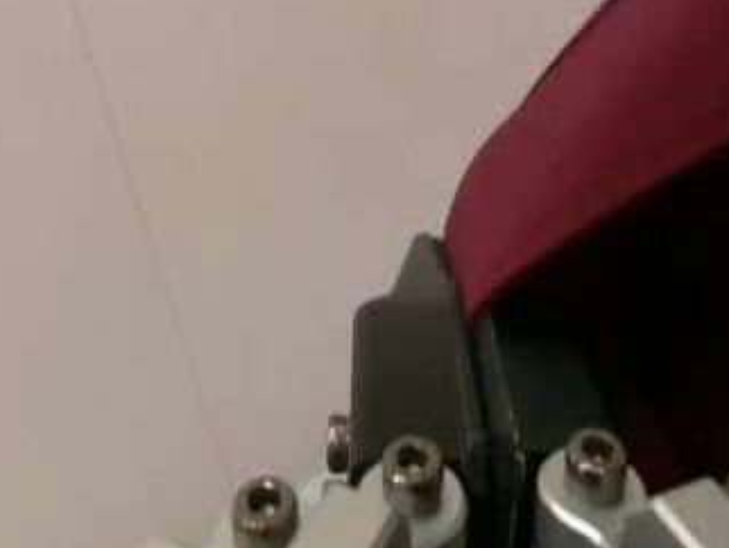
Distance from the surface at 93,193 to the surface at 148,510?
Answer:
Roughly 18.9 centimeters.
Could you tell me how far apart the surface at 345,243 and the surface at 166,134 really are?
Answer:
Roughly 15.1 centimeters.
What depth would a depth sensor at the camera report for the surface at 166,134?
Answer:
Roughly 55.2 centimeters.
